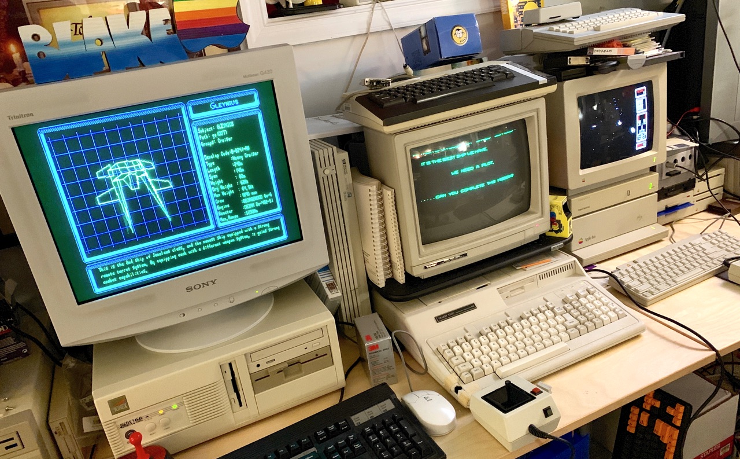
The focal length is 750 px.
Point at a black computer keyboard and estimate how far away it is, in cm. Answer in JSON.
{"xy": [451, 91], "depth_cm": 128.6}
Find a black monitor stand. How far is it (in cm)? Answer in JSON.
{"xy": [467, 270], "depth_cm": 138.1}
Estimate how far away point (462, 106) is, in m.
1.276
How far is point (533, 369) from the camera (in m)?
1.222
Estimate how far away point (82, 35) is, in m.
1.293
